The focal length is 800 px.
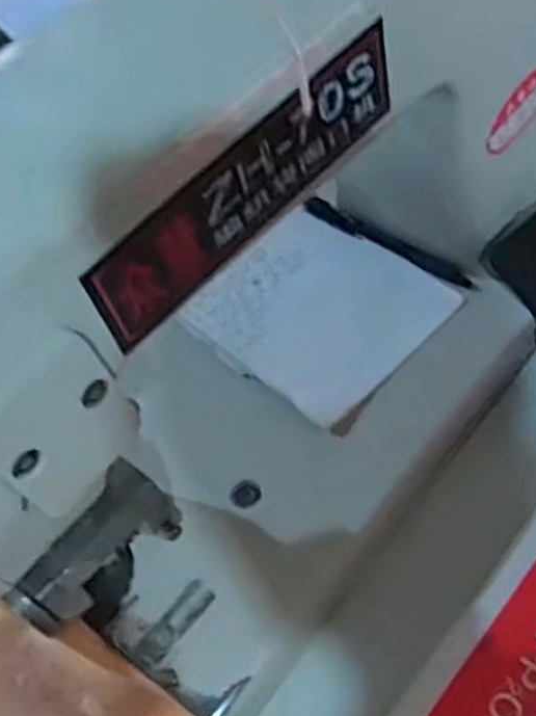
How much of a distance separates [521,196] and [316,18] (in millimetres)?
276

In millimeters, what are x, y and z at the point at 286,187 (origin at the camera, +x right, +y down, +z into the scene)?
(9, -69, 342)

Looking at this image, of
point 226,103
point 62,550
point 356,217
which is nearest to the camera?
point 226,103

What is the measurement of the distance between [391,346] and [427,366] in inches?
1.01

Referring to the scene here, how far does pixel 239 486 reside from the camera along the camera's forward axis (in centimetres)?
46.3

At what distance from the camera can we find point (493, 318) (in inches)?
19.60

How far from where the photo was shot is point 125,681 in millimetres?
399

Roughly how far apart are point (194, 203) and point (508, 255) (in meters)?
0.257

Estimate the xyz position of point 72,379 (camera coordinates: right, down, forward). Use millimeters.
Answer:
(-66, 8, 289)

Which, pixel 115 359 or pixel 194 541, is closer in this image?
pixel 115 359

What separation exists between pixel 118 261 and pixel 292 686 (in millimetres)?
265

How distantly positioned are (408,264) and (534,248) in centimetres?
8.5

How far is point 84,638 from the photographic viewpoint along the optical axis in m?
0.421

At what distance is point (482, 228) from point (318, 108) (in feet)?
0.718

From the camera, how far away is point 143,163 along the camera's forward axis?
0.922 feet

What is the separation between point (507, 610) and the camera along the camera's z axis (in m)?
0.444

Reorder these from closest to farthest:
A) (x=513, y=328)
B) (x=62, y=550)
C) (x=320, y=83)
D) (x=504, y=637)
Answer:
(x=320, y=83)
(x=62, y=550)
(x=504, y=637)
(x=513, y=328)

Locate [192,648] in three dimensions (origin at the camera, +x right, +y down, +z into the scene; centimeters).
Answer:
(-3.9, 15.2, 41.2)

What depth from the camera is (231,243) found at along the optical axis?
1.088 ft

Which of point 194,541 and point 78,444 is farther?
point 194,541

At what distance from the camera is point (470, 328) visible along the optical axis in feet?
1.618

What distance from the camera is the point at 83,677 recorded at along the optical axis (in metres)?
0.397

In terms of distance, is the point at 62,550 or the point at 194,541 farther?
the point at 194,541
